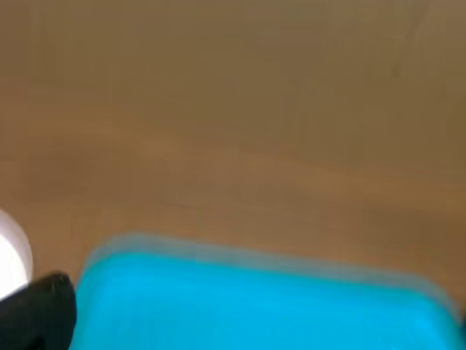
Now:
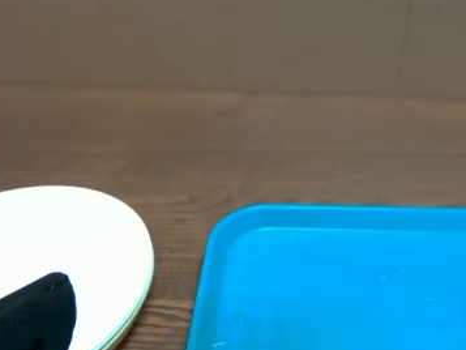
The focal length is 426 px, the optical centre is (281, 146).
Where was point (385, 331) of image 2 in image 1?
[215, 324]
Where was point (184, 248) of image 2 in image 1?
[66, 234]
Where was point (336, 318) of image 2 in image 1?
[181, 310]
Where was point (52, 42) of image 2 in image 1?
out of view
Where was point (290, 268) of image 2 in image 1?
[154, 264]
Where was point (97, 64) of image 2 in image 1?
[2, 16]
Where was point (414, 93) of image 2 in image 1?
[299, 113]
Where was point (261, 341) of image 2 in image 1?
[118, 323]
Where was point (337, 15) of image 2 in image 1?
[247, 33]
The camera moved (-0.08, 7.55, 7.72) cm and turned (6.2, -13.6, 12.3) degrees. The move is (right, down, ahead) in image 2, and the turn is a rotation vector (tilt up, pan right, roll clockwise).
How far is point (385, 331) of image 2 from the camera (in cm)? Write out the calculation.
In image 1: (215, 324)
Lens distortion: small
Without the rotation = (215, 324) rotated by (-6.2, 13.6, -12.3) degrees = (362, 381)
Parallax in y = 381 - 331 = 50 px
Pixels from centre = 381 - 146 = 235 px
Depth = (focal length · move down - pixels from centre · move ahead) / parallax = (426 · 7.55 - 235 · 7.72) / 50 = (3216.3 - 1814.2) / 50 = 1402.1 / 50 = 28.0 cm
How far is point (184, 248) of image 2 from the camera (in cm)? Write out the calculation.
In image 1: (66, 234)
Lens distortion: small
Without the rotation = (66, 234) rotated by (-6.2, 13.6, -12.3) degrees = (202, 306)
Parallax in y = 306 - 248 = 58 px
Pixels from centre = 306 - 146 = 160 px
Depth = (focal length · move down - pixels from centre · move ahead) / parallax = (426 · 7.55 - 160 · 7.72) / 58 = (3216.3 - 1235.2) / 58 = 1981.1 / 58 = 34.2 cm
